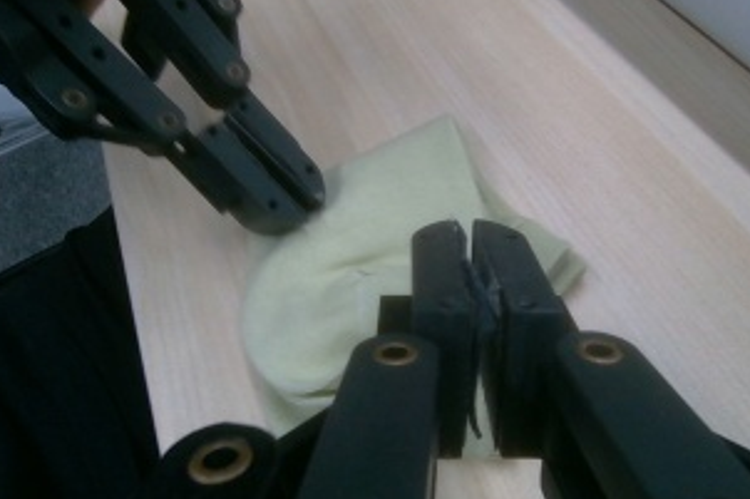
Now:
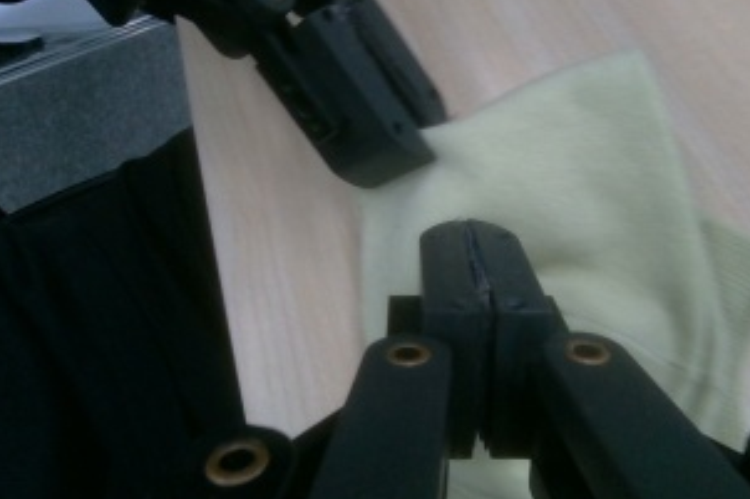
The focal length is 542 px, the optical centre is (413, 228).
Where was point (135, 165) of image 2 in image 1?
[80, 232]
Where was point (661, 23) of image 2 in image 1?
[484, 69]
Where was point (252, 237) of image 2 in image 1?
[160, 275]
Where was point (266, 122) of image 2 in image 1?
[171, 181]
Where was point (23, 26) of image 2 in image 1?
out of view
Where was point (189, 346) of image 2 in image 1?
[134, 386]
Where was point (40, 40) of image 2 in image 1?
out of view
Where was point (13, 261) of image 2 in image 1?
out of view
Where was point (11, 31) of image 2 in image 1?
out of view
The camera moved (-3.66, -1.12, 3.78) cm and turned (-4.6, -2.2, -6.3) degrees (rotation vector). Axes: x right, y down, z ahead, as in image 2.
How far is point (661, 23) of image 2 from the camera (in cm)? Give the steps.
Same point in image 1: (484, 69)
Lens distortion: small
Corrected for the turn = (484, 69) rotated by (4.6, 2.2, 6.3) degrees = (528, 30)
Parallax in x = 528 − 661 = -133 px
Pixels from centre = 528 − 413 = 115 px
Depth = (focal length × move right − pixels from centre × move ahead) ÷ parallax = (542 × (-3.66) − 115 × 3.78) ÷ (-133) = (-1983.72 − 434.7) ÷ (-133) = -2418.42 ÷ (-133) = 18.2 cm
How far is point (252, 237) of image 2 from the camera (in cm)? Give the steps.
Same point in image 1: (160, 275)
Lens distortion: small
Corrected for the turn = (160, 275) rotated by (4.6, 2.2, 6.3) degrees = (184, 205)
Parallax in x = 184 − 252 = -68 px
Pixels from centre = 184 − 413 = -229 px
Depth = (focal length × move right − pixels from centre × move ahead) ÷ parallax = (542 × (-3.66) − (-229) × 3.78) ÷ (-68) = (-1983.72 − (-865.62)) ÷ (-68) = -1118.1 ÷ (-68) = 16.4 cm
